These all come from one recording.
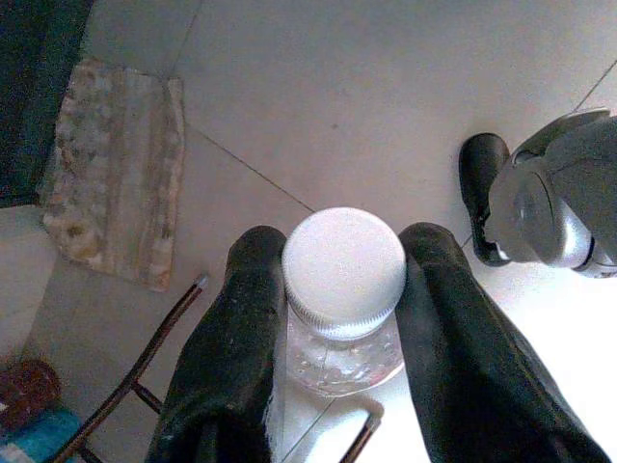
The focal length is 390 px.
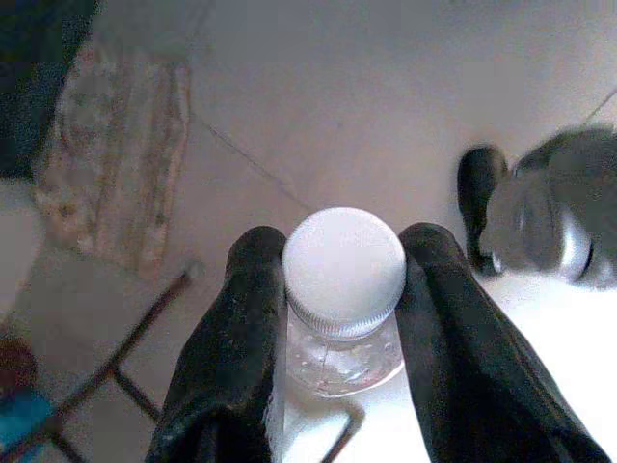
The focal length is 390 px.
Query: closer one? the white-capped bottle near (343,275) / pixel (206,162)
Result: The white-capped bottle near (343,275)
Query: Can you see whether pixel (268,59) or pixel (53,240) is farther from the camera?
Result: Pixel (53,240)
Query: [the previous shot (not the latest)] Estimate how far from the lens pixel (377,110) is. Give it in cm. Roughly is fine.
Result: Approximately 61 centimeters
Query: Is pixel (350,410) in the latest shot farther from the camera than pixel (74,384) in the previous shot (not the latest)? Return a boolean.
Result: False
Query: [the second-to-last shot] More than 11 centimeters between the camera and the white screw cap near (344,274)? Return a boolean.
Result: False
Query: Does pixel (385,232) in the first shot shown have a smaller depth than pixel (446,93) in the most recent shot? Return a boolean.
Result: True
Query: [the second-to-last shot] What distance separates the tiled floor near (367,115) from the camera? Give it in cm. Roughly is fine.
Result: Approximately 61 centimeters
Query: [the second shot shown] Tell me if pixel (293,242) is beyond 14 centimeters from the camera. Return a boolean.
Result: False
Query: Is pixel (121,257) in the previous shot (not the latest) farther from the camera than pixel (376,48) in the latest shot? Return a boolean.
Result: True
